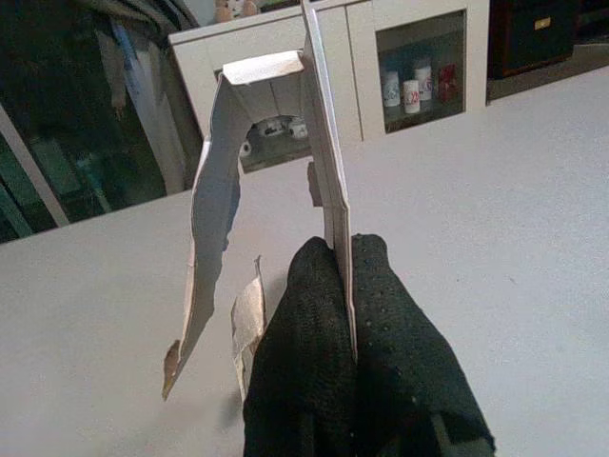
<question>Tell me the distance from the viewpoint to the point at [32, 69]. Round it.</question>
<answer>Maybe 98 centimeters.</answer>
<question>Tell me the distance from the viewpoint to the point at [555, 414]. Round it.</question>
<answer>Maybe 15 centimeters.</answer>
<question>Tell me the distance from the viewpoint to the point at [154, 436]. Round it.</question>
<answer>Maybe 18 centimeters.</answer>
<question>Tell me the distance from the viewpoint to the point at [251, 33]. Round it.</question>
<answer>Maybe 77 centimeters.</answer>
